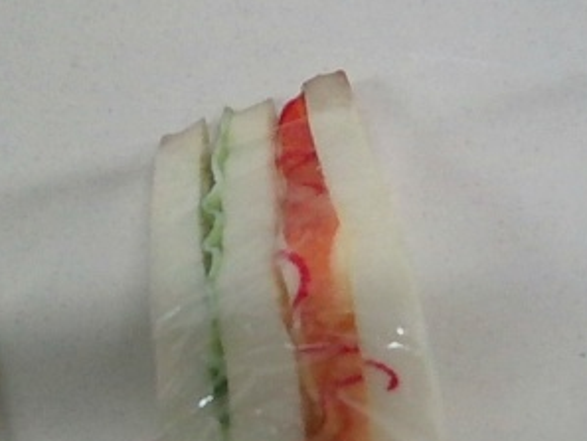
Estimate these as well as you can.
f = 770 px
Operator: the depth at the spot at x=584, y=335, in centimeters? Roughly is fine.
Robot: 19
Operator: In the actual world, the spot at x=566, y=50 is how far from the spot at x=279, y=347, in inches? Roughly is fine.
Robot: 5
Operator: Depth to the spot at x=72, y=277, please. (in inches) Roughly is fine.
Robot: 8
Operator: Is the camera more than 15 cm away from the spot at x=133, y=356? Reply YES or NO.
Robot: YES.
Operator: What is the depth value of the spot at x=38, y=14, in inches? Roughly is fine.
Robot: 8
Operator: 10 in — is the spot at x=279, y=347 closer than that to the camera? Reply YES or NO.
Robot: YES.
